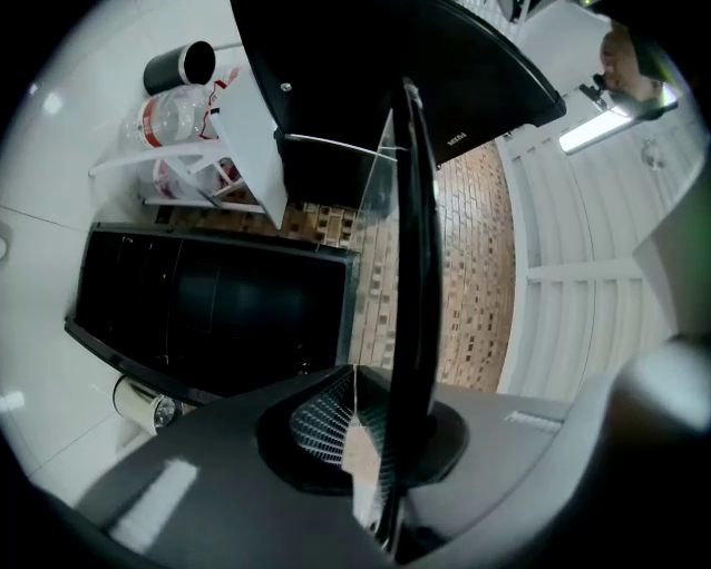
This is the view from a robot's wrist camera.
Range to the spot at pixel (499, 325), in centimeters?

Somewhere near 103.6 centimeters.

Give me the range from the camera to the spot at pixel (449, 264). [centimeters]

Around 92.7 centimeters.

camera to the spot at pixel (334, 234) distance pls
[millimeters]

About 786 millimeters.

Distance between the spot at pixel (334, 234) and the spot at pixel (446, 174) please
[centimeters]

That's roughly 92.3 centimeters.

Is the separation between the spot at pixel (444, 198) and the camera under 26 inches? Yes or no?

no

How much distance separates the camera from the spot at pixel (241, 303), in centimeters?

I'd estimate 52.0 centimeters.

